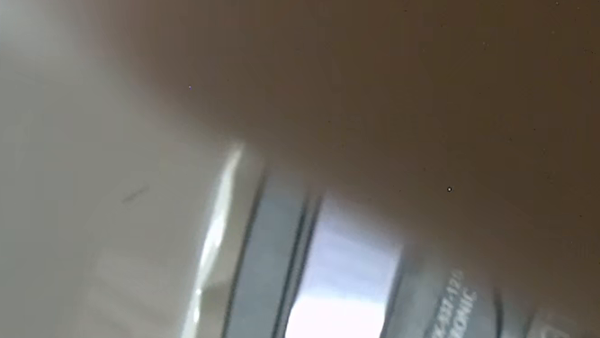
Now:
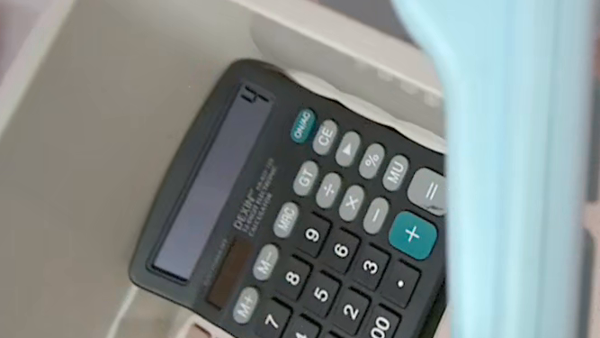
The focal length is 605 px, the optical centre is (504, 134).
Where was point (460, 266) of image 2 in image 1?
moved
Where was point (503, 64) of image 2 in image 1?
moved
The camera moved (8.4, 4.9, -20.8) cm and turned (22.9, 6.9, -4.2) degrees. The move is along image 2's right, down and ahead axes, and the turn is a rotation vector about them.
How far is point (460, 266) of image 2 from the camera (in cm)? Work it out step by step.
Match in image 1: it moved, so can't triangulate
Estimated depth ≈ 6.2 cm
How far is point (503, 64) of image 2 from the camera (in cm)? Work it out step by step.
Match in image 1: it moved, so can't triangulate
Estimated depth ≈ 5.7 cm
